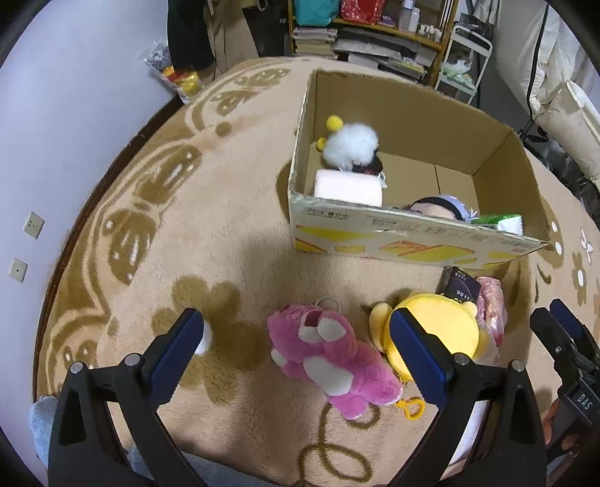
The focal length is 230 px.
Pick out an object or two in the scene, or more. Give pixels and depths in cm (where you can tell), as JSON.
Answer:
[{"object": "white fluffy toy", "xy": [350, 144], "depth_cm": 20.8}, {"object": "yellow plush", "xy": [438, 330]}, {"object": "green pack", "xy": [501, 221]}, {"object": "pink roll", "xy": [348, 187], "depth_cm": 15.7}, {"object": "pink plush bear", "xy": [330, 359], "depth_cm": 15.2}, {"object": "cardboard box", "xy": [408, 235], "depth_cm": 15.2}]

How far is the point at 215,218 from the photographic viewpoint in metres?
0.24

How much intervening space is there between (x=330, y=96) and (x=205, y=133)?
0.19m

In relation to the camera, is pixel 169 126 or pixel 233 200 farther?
pixel 169 126

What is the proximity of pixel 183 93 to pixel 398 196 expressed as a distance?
1133 millimetres

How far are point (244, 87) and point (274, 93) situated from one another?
89 mm

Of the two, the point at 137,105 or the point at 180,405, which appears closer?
the point at 180,405

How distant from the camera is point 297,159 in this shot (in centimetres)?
13.4

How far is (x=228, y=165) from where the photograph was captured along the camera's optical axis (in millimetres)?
267

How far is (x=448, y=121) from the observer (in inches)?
7.30

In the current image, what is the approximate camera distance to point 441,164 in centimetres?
25.4

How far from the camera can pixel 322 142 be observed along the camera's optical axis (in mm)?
251

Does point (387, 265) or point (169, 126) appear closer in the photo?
point (387, 265)

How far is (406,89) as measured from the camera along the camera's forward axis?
16.6cm

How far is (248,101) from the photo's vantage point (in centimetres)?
32.1

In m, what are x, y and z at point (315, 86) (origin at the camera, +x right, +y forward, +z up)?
(0.017, 0.179, 0.147)

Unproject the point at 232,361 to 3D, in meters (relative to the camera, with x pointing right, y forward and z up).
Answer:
(-0.058, 0.185, -0.106)

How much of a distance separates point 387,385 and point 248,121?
35.1 centimetres
